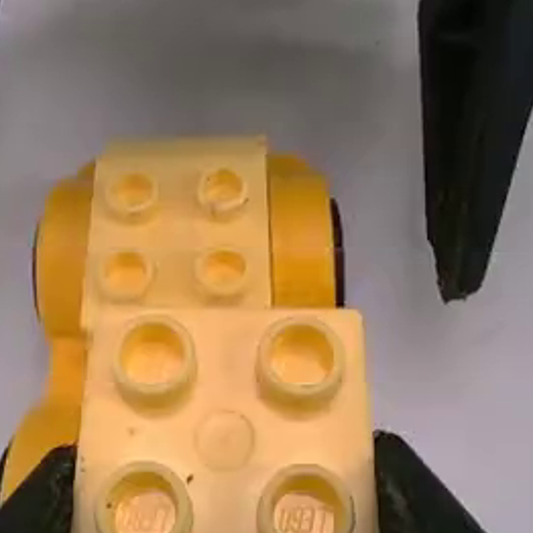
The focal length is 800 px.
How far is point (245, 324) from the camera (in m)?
0.09
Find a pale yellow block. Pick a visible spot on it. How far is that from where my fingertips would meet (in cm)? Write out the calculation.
Where the fingertips would meet: at (224, 483), depth ≈ 9.5 cm
Pale yellow block: at (214, 409), depth ≈ 8.8 cm
Ahead = object depth - fingertip depth = 8.8 - 9.5 = -0.7 cm
Right of the fingertips ≈ -0.1 cm
Down from the fingertips ≈ -1.1 cm
Distance = √(ahead² + right² + down²) = √((-0.7)² + (-0.1)² + (-1.1)²) = 1.3 cm
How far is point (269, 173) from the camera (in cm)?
15.4
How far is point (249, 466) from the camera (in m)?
0.08
